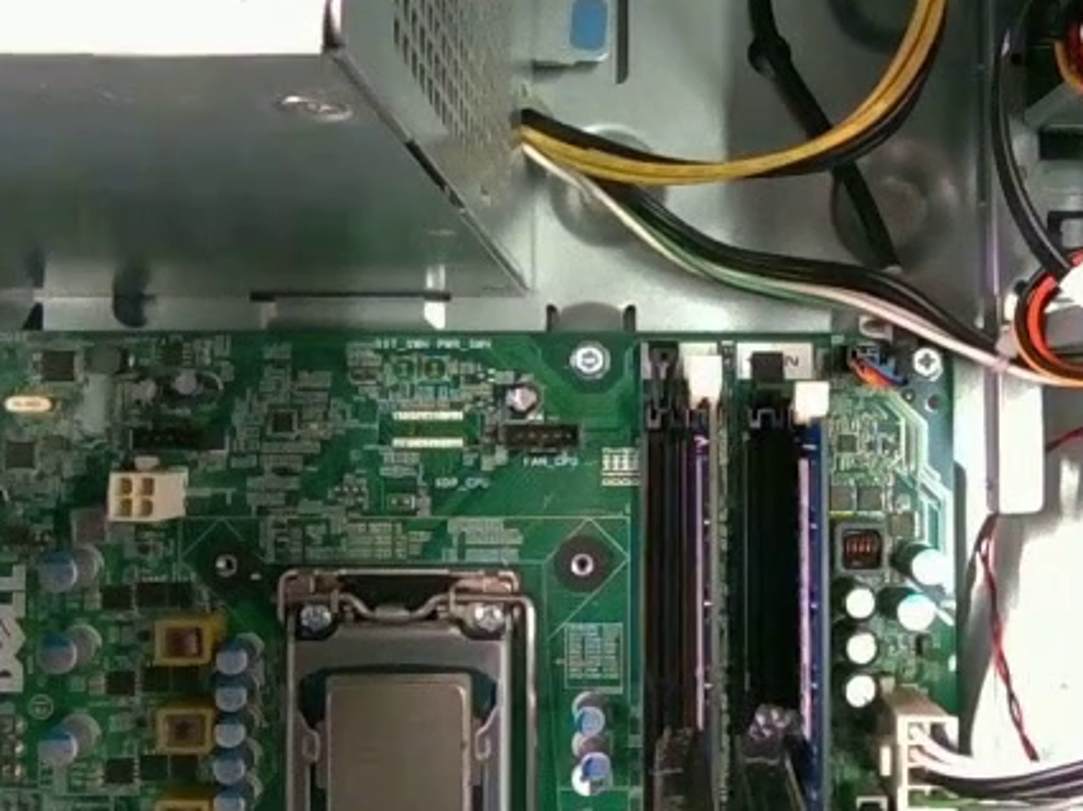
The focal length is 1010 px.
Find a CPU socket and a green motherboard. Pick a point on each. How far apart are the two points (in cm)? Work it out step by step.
CPU socket: at (397, 748), depth ≈ 20.6 cm
Green motherboard: at (153, 469), depth ≈ 20.9 cm
Difference across the image ≈ 7.7 cm
Depth difference = 20.9 − 20.6 = 0.3 cm
Straight-line distance = √(difference across the image² + depth difference²) = √(7.7² + 0.3²) = 7.7 cm
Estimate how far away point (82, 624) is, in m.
0.210
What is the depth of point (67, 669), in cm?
20.3
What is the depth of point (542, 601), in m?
0.214
